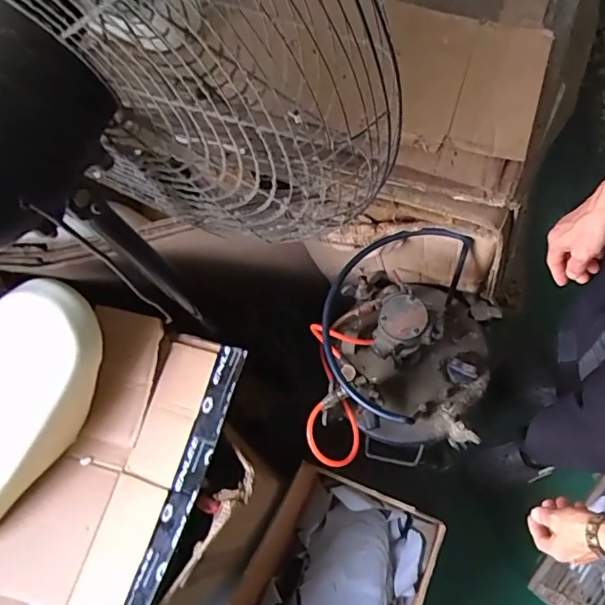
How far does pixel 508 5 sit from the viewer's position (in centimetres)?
84.8

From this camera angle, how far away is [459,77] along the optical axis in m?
0.780

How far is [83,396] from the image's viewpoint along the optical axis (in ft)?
3.061

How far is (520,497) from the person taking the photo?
1184 mm

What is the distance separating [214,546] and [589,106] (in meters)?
1.739

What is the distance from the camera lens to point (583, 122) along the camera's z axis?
1588 mm

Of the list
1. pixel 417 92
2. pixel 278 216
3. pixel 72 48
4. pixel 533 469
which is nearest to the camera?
pixel 72 48

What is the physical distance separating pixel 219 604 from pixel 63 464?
1.342 ft

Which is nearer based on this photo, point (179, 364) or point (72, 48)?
point (72, 48)

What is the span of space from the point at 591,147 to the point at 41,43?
1667 millimetres

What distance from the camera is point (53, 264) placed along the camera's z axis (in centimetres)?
100.9

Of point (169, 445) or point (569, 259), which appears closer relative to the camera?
point (569, 259)

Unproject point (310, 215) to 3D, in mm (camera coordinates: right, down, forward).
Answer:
(15, -92, 557)

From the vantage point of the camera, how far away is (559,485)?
116.9 centimetres

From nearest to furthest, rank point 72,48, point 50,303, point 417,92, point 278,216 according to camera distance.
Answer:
point 72,48
point 278,216
point 417,92
point 50,303

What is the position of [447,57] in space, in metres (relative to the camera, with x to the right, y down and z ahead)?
(0.237, -0.386, 0.795)

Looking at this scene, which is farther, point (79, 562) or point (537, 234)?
point (537, 234)

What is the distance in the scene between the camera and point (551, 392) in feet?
3.934

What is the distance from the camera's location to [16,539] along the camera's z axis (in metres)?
0.932

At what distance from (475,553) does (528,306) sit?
2.240 ft

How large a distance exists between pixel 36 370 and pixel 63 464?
195 millimetres

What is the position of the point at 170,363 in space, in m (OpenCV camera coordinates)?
(-0.235, 0.120, 0.973)

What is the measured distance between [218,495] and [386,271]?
532 millimetres
